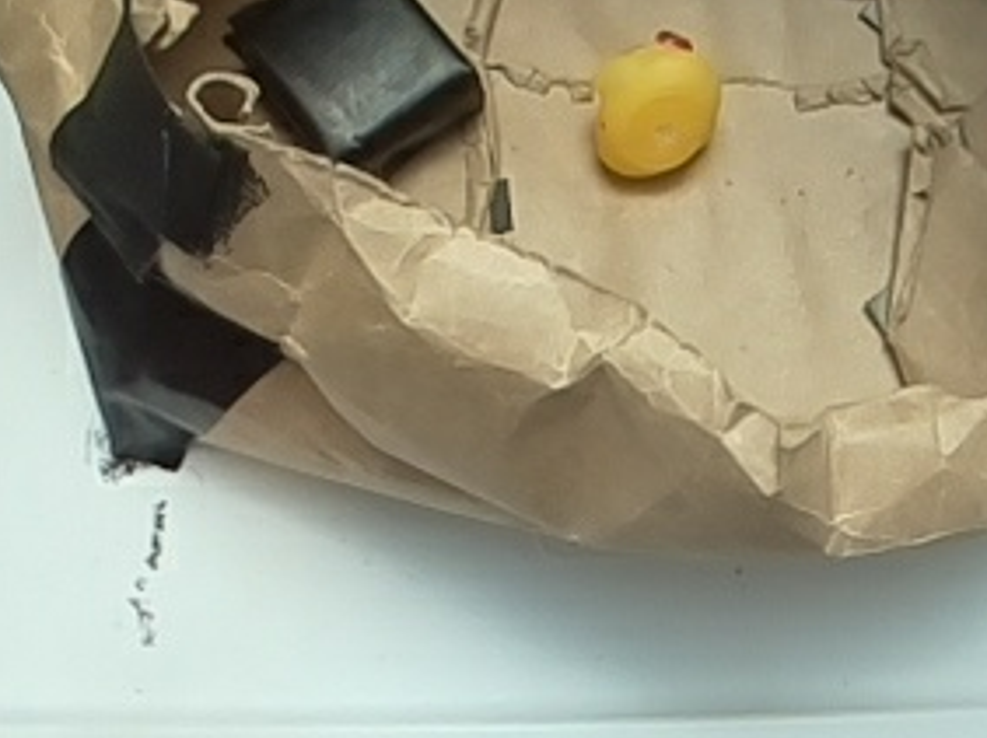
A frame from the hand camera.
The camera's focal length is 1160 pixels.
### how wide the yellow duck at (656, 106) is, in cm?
3.0cm

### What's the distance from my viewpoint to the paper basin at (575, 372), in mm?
179mm

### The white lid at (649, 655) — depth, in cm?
28.4cm

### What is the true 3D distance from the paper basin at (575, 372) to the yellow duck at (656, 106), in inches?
4.9in

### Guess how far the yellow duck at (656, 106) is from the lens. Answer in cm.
27.5cm

